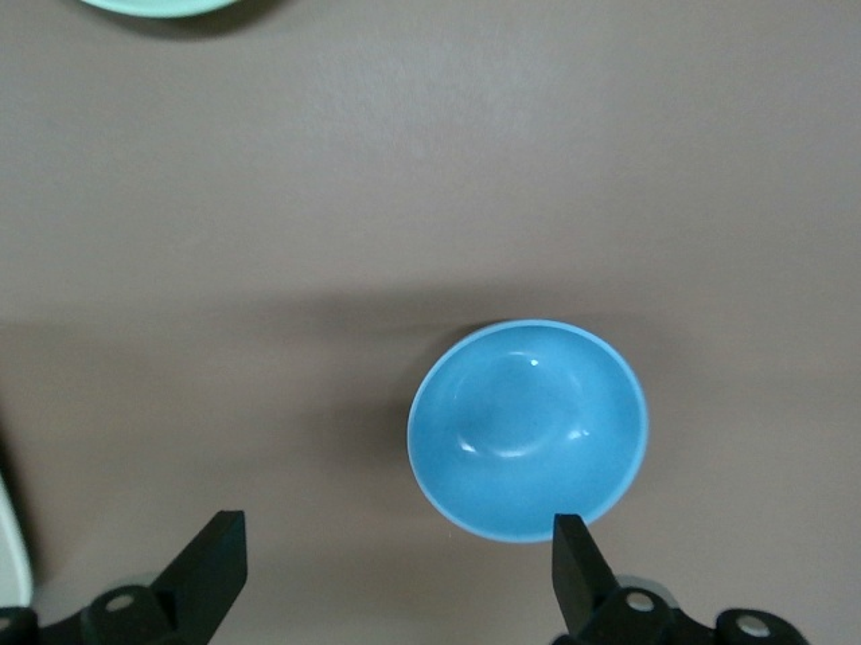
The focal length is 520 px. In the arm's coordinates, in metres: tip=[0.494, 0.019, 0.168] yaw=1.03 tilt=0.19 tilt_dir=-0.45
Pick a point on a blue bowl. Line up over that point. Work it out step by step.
Blue bowl: pixel (528, 430)
Spot straight below the gripper: (413, 350)
Offset right in the picture ≈ 0.075 m
Offset up in the picture ≈ -0.055 m
Picture right, in the arm's axes = (cos(yaw), sin(yaw)) = (cos(1.03), sin(1.03)) = (0.515, 0.857)
Picture up, in the arm's axes = (-sin(yaw), cos(yaw)) = (-0.857, 0.515)
Move = offset right · picture right + offset up · picture up = 0.075 · (0.515, 0.857) + (-0.055) · (-0.857, 0.515) = (0.086, 0.036) m
Goal = tip + move = (0.494, 0.019) + (0.086, 0.036) = (0.580, 0.055) m
Length of the move = √(0.086² + 0.036²) = 0.093 m
Lined up before the move (within 0.02 m)? 0.093 ≥ 0.02, so no
